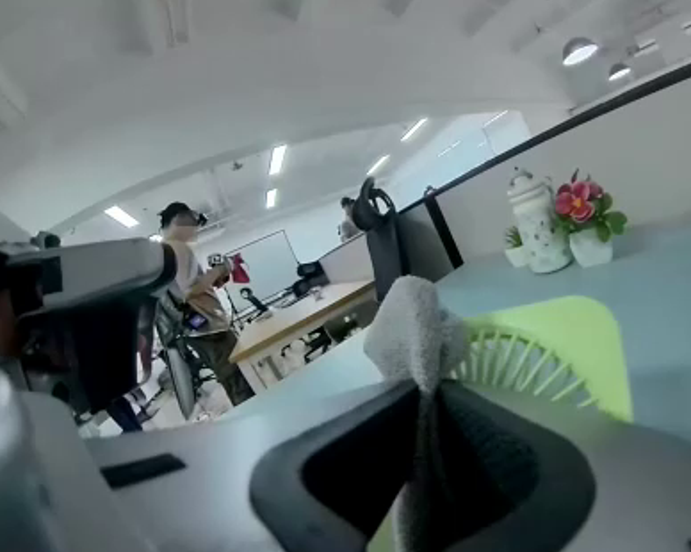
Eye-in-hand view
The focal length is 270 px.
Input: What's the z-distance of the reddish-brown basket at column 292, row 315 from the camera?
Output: I don't see any reddish-brown basket in this image.
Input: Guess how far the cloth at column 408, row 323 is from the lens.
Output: Approximately 0.116 m.
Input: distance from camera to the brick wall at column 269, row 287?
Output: I can't see the brick wall here.
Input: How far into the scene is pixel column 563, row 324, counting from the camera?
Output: I'd say 0.086 m.
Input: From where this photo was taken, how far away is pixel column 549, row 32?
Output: About 2.361 m from the camera.
